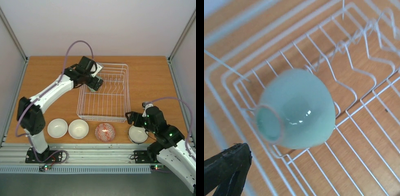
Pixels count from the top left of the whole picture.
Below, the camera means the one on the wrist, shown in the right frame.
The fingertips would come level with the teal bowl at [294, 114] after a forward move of 8.7 cm.
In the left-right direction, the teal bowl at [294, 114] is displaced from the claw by 3.6 cm to the left.
